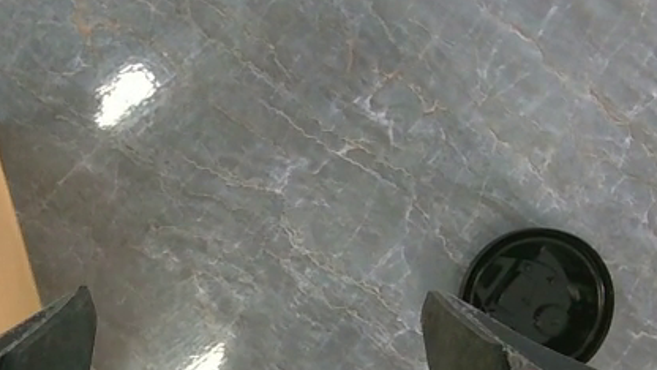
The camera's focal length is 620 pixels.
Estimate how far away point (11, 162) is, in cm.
38.1
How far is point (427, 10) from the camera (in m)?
0.37
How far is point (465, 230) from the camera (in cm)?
37.4
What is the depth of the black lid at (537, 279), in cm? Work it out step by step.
Real size ≈ 8.5 cm
Opposite edges: (480, 251), (612, 317)
Size in pixels = √((612 − 480)² + (317 − 251)²) = 148 px
Distance from the camera = focal length × real size ÷ size in pixels = 620 × 8.5 ÷ 148 = 35.6 cm
